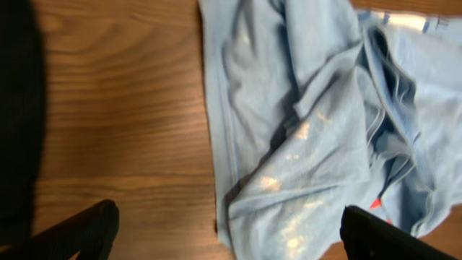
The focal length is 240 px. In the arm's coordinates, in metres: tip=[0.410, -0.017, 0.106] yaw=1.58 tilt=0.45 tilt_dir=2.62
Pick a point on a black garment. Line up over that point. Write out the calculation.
Black garment: pixel (22, 53)
Going straight down, the gripper lands at: (199, 159)
Gap right in the image: about -0.127 m
Gap up in the image: about 0.082 m
Image right, in the arm's axes = (cos(yaw), sin(yaw)) = (cos(1.58), sin(1.58)) = (-0.009, 1.000)
Image up, in the arm's axes = (-sin(yaw), cos(yaw)) = (-1.000, -0.009)
Move = gap right * image right + gap up * image up = -0.127 * (-0.009, 1.000) + 0.082 * (-1.000, -0.009) = (-0.081, -0.128) m
Goal = tip + move = (0.410, -0.017) + (-0.081, -0.128) = (0.329, -0.145) m
Length of the move = sqrt((-0.081)^2 + (-0.128)^2) = 0.151 m
Lined up to begin with (within 0.02 m)? 0.151 >= 0.02, so no
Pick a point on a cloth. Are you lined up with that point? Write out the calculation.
Cloth: pixel (334, 87)
Going straight down, the gripper lands at: (199, 159)
Gap right in the image: about 0.113 m
Gap up in the image: about 0.064 m
Image right, in the arm's axes = (cos(yaw), sin(yaw)) = (cos(1.58), sin(1.58)) = (-0.009, 1.000)
Image up, in the arm's axes = (-sin(yaw), cos(yaw)) = (-1.000, -0.009)
Move = gap right * image right + gap up * image up = 0.113 * (-0.009, 1.000) + 0.064 * (-1.000, -0.009) = (-0.065, 0.112) m
Goal = tip + move = (0.410, -0.017) + (-0.065, 0.112) = (0.345, 0.095) m
Length of the move = sqrt((-0.065)^2 + 0.112^2) = 0.129 m
Lined up (within 0.02 m)? 0.129 >= 0.02, so no
